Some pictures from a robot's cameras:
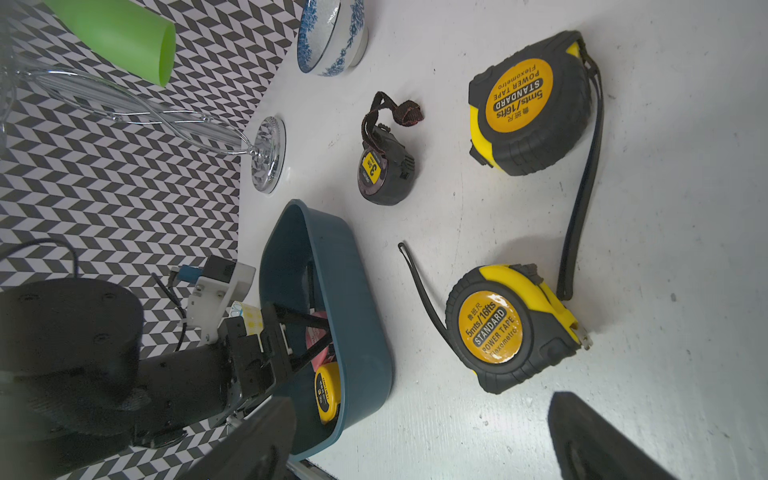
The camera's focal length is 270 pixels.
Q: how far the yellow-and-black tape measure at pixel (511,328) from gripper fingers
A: ~3.1 inches.
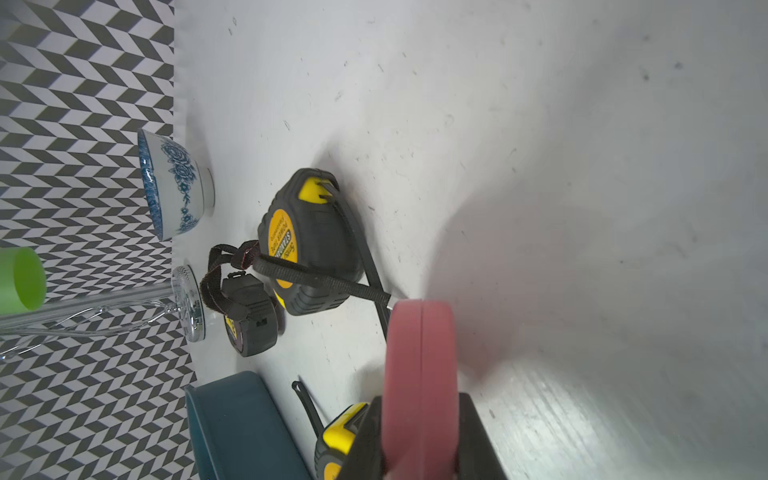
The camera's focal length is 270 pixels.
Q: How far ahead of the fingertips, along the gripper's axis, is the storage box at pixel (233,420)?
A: ~4.0 inches.
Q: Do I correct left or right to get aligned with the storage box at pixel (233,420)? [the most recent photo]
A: Left.
